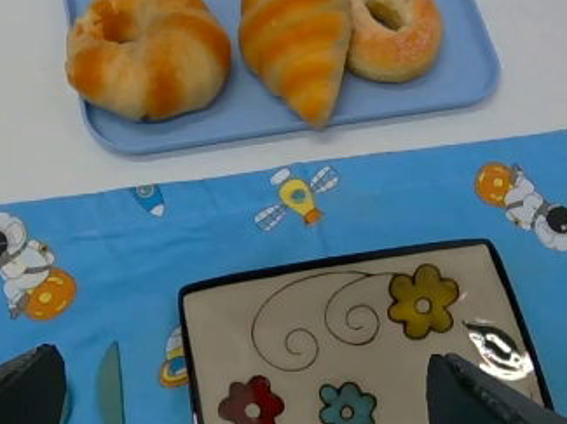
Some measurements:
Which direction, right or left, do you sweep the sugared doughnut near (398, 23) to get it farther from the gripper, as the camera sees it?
Right
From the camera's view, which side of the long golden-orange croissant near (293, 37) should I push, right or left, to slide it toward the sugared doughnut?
Left
